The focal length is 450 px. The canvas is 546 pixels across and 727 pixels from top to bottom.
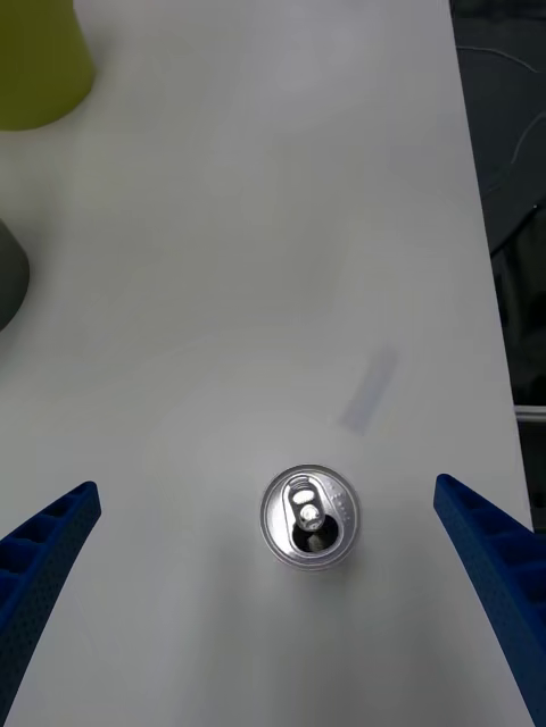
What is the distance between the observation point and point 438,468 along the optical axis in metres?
0.328

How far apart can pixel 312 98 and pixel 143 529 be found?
47.6 cm

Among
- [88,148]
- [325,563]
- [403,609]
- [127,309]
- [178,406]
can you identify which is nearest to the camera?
[325,563]

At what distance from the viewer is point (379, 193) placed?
17.19 inches

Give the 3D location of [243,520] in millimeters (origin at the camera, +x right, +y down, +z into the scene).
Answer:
(-20, 112, 323)

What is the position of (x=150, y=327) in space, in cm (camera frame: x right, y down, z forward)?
(-10.7, -3.4, 39.4)

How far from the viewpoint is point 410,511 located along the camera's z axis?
31.7cm

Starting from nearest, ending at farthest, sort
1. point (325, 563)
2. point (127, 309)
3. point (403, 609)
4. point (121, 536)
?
point (325, 563), point (403, 609), point (121, 536), point (127, 309)

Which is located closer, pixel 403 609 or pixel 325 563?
pixel 325 563

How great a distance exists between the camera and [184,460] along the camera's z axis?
0.344 metres

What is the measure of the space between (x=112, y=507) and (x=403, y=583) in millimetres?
215

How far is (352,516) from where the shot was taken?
22.4 centimetres

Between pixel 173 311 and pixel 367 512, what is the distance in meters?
0.234

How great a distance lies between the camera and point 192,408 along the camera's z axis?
0.361 m

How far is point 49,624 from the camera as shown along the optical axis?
0.998 feet

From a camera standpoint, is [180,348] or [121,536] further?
[180,348]

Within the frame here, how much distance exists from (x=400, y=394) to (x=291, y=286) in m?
0.135

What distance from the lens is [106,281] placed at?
0.419 meters

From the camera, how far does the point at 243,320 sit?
391 millimetres

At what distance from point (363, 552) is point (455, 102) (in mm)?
469

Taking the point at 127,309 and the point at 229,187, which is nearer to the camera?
the point at 127,309

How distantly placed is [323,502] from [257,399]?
0.145m

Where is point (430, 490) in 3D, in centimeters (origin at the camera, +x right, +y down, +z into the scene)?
(11.5, 9.0, 32.2)
